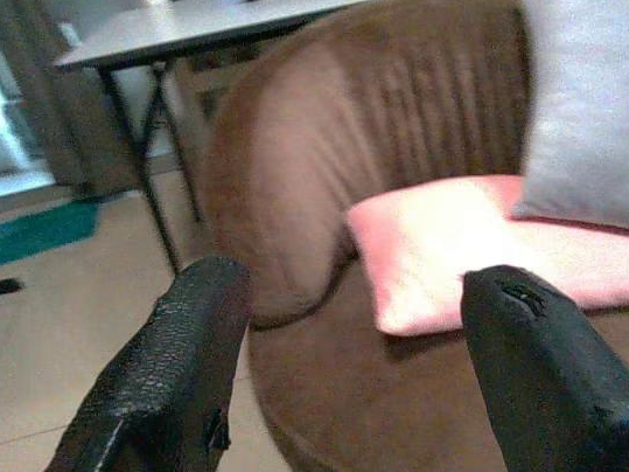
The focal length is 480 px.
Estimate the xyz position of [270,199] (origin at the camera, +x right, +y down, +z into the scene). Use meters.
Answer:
(-0.060, -0.049, 0.645)

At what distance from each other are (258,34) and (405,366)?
65.5 cm

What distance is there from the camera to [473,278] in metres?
0.100

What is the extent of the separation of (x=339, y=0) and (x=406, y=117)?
323 millimetres

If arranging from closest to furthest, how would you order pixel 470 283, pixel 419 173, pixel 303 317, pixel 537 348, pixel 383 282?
1. pixel 537 348
2. pixel 470 283
3. pixel 383 282
4. pixel 303 317
5. pixel 419 173

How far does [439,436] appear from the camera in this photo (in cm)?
51.6

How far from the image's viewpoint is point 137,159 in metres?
1.017

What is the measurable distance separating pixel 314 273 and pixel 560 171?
1.132 feet

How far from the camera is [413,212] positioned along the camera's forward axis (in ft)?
2.109

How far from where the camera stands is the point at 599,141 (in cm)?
55.0

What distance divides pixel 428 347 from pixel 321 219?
0.792 feet

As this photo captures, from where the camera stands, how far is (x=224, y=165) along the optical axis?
651 millimetres

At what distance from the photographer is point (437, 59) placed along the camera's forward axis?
2.604 feet

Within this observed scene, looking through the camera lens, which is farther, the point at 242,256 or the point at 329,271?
the point at 329,271

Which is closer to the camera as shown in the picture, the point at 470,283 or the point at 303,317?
the point at 470,283

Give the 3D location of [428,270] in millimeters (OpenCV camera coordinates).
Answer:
(134, 41, 565)

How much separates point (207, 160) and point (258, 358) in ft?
0.952

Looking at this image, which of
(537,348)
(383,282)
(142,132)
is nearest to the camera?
(537,348)

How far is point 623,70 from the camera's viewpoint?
0.574 meters

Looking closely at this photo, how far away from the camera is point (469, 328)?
3.94 inches

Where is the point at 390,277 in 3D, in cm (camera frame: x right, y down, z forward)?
(9.1, 5.0, 57.8)

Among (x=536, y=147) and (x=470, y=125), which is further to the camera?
(x=470, y=125)

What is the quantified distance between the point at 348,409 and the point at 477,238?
0.852 feet
